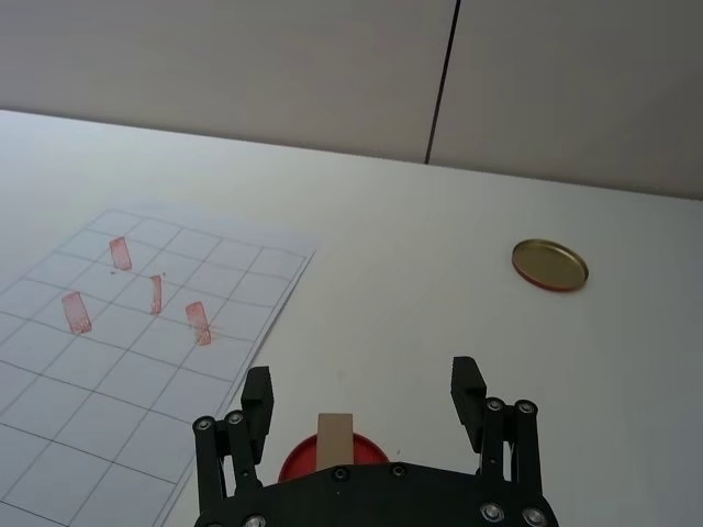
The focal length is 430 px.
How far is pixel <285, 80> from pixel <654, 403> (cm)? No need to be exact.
Roughly 42 cm
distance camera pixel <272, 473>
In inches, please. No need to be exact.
Roughly 9 in
